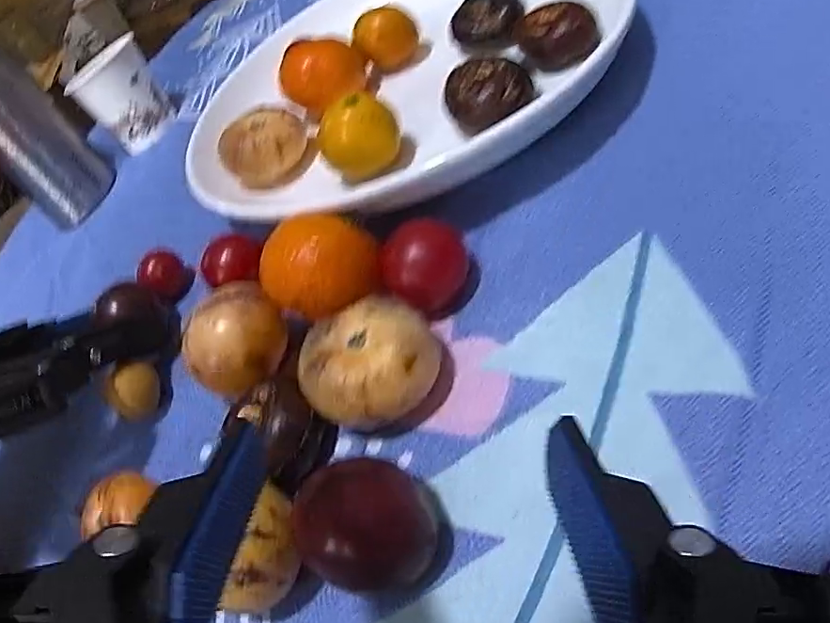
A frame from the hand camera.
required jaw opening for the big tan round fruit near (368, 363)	43 mm
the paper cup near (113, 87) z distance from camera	398 mm
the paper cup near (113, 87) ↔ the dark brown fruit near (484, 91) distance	323 mm
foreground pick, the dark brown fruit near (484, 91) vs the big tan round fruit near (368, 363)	the big tan round fruit
